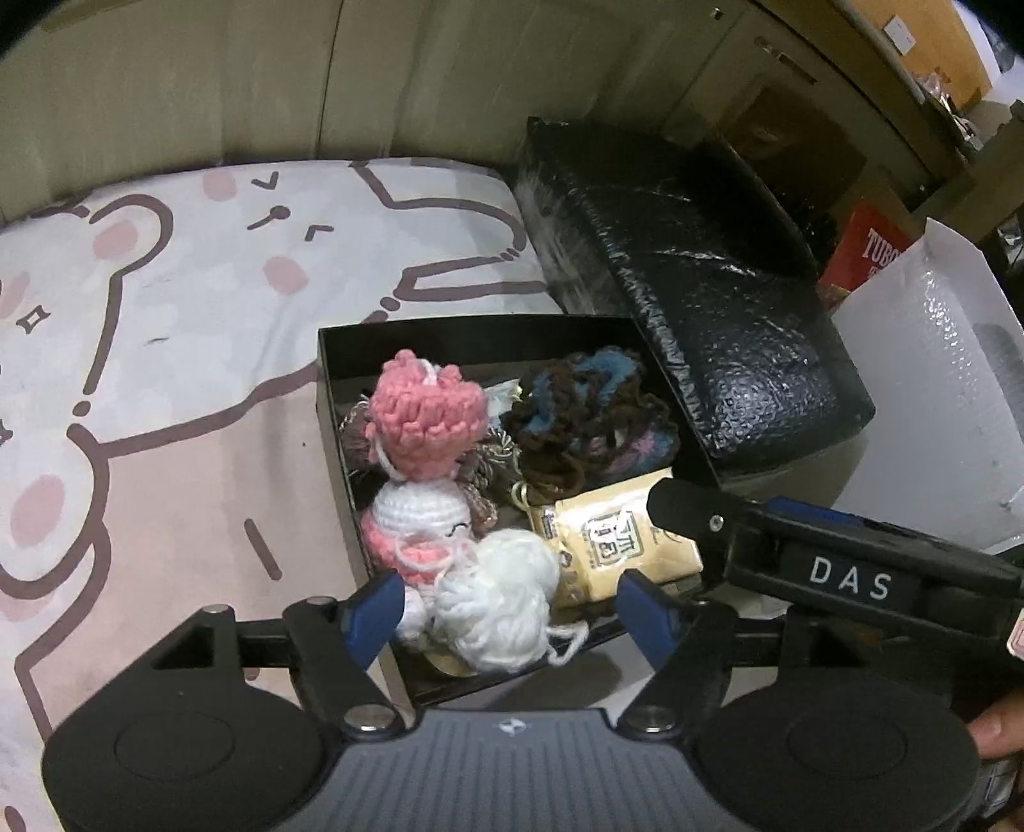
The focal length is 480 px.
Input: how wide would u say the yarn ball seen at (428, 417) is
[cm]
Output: About 4.9 cm.
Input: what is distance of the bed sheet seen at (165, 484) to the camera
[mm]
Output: About 214 mm from the camera.
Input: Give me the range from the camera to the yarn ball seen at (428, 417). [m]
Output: The camera is 0.189 m from the yarn ball seen at (428, 417).
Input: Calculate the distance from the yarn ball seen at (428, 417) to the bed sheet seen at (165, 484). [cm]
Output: About 16.2 cm, straight-line.
